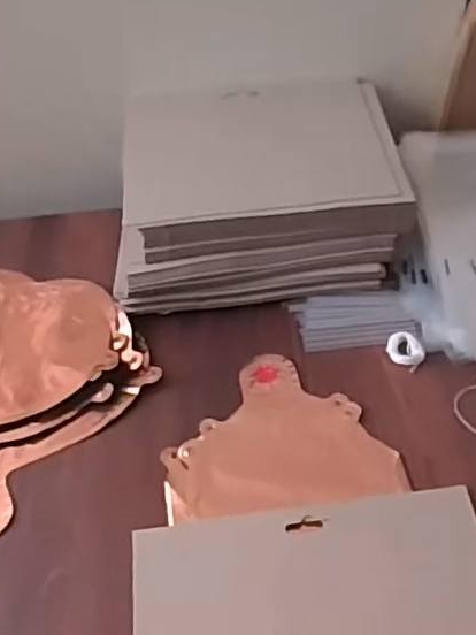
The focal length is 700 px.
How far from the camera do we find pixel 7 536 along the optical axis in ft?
1.39

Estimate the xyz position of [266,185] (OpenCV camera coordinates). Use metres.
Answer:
(0.022, -0.097, 0.534)

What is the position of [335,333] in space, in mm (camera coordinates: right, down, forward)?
(71, 11, 506)

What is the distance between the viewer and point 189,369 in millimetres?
496

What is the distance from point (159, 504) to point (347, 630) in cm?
13.5

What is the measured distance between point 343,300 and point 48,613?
0.29 meters

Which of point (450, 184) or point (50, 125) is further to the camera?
point (50, 125)

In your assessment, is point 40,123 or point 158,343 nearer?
point 158,343

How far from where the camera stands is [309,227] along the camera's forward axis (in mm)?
519

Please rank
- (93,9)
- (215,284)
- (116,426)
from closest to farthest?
(116,426) < (215,284) < (93,9)

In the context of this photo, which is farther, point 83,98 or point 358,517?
point 83,98

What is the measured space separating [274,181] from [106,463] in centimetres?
24.1

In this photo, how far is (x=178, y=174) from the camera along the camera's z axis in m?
0.55

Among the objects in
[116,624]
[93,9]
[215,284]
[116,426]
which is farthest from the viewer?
[93,9]

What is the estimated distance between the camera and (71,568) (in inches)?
15.78

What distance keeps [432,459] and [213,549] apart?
14.7cm

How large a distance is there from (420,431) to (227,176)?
0.24 metres

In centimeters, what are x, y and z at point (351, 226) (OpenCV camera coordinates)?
(8.3, -6.6, 51.4)

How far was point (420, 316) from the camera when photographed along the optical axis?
0.49 meters

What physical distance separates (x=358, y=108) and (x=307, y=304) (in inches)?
6.83

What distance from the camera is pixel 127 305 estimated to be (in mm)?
530

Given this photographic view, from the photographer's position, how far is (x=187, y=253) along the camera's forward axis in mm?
517

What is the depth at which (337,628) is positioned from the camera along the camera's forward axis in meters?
0.36
